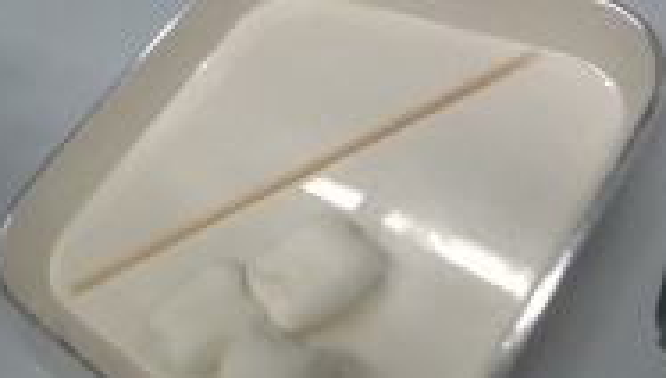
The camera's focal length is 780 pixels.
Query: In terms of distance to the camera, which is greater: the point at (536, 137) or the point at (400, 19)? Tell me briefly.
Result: It's the point at (400, 19).
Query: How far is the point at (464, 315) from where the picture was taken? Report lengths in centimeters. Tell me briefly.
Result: I'd estimate 19.0 cm.
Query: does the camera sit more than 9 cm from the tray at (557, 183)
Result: Yes
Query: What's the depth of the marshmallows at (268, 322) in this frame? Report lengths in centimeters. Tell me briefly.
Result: About 19.1 cm.
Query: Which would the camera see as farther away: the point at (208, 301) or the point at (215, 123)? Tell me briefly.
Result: The farther one is the point at (215, 123).
